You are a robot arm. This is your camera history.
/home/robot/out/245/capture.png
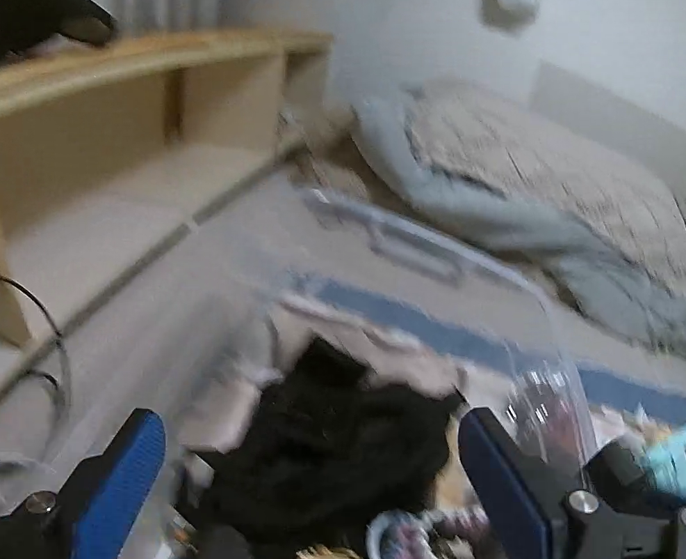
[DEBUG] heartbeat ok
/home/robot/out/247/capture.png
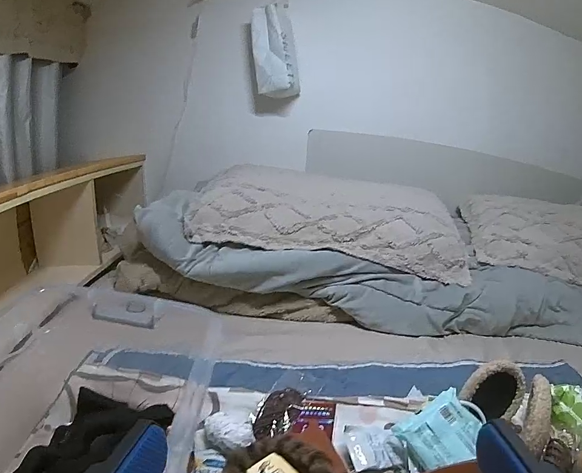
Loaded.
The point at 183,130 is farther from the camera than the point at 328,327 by 412 mm.
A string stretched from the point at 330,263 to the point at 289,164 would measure 526 mm.
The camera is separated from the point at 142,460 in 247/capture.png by 88 mm.
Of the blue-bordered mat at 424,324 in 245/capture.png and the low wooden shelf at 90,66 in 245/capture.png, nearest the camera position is the low wooden shelf.
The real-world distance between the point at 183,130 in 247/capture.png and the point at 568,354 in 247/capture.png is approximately 1298 mm.
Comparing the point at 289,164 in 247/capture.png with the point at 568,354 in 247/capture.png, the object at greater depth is the point at 289,164 in 247/capture.png.
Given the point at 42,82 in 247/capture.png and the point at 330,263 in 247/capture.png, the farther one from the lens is the point at 42,82 in 247/capture.png.
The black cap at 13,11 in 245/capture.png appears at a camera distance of 239 mm.
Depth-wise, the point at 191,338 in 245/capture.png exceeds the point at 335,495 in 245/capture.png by 193 mm.
